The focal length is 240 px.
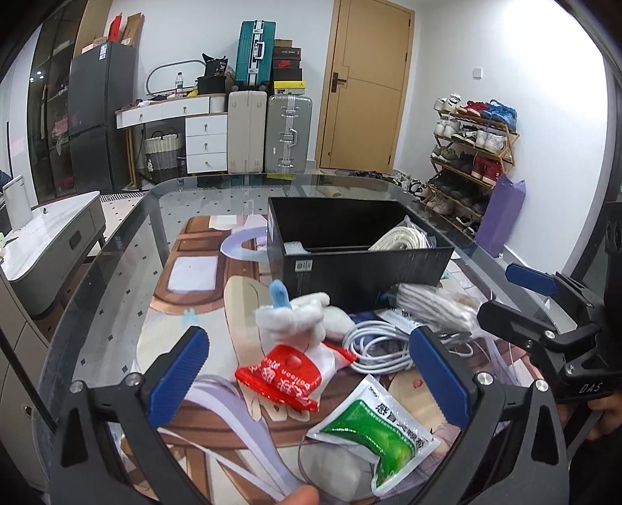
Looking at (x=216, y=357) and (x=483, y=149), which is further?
(x=483, y=149)

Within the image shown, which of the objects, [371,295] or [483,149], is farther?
[483,149]

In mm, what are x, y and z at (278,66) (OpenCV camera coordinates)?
(-249, -1543, 1453)

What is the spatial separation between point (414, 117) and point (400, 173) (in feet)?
2.204

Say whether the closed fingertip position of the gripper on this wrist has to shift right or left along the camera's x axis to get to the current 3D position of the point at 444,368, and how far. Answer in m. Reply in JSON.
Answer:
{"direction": "right", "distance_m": 0.049}

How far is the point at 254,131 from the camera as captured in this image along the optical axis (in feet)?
5.360

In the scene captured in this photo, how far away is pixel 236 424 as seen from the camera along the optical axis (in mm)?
128

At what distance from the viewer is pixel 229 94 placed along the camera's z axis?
4.757ft

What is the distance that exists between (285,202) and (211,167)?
1793 mm

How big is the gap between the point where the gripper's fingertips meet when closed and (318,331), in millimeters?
35

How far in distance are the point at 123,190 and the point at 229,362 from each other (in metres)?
2.236

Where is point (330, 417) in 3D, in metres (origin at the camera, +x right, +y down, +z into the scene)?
(0.014, 0.110, 0.139)

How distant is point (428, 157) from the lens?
6.564 feet

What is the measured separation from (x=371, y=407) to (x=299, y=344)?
2.81 inches

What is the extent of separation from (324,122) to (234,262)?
7.555ft

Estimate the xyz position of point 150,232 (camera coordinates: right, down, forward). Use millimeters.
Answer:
(-289, -46, 361)

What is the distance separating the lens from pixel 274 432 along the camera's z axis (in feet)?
0.420

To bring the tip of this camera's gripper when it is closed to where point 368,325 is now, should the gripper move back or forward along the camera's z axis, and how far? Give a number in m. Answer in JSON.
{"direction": "forward", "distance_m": 0.058}

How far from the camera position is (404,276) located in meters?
0.216

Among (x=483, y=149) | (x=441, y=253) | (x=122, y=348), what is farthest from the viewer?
(x=483, y=149)

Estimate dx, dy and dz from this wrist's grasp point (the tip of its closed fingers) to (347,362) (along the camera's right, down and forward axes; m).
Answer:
(0.029, 0.044, 0.037)

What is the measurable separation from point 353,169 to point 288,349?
260.7 cm

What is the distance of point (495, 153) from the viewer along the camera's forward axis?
1036 millimetres

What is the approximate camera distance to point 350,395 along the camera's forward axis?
157 mm

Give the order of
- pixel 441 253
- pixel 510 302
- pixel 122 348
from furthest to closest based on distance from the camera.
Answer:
1. pixel 510 302
2. pixel 441 253
3. pixel 122 348

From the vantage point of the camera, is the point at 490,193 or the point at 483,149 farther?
the point at 490,193

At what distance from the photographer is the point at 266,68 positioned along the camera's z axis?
1.381m
